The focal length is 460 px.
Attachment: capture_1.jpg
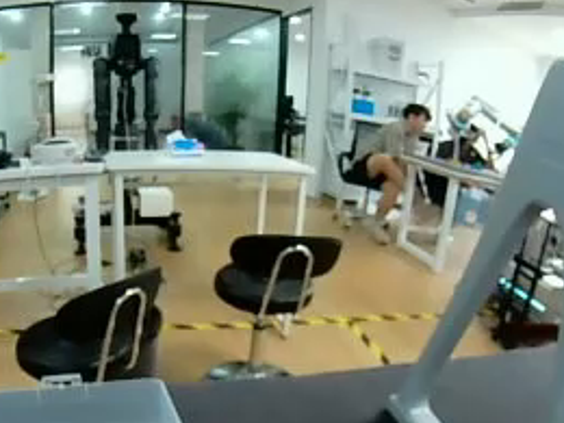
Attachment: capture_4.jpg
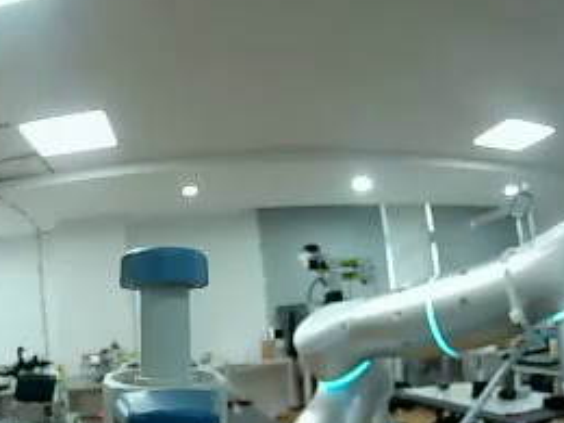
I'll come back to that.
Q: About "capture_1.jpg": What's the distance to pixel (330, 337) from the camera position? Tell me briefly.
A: It's about 6.7 ft away.
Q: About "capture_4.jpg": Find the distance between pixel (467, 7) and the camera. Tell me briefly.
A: Its depth is about 7.1 ft.
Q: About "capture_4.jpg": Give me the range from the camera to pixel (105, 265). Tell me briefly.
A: About 16.2 ft from the camera.
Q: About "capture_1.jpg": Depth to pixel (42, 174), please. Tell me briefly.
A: It's about 4.7 ft away.
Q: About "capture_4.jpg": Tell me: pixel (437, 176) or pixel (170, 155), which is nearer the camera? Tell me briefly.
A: Looks like pixel (170, 155).
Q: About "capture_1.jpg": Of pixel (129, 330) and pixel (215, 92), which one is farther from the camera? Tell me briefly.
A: The more distant is pixel (215, 92).
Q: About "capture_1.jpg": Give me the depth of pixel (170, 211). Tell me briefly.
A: That's 10.0 ft.
